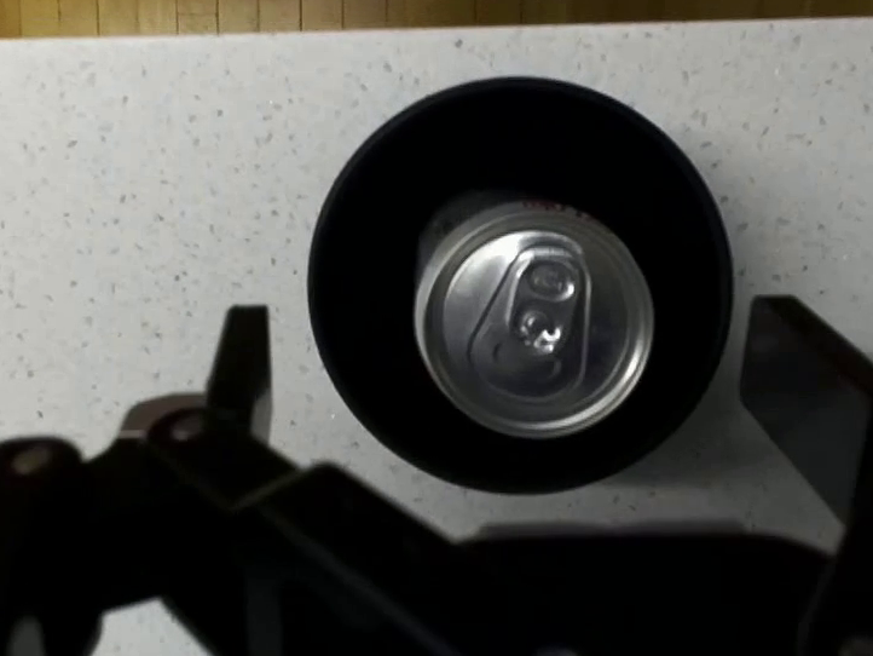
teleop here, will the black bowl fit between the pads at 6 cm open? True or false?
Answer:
false
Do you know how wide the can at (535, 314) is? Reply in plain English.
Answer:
roughly 6.5 cm
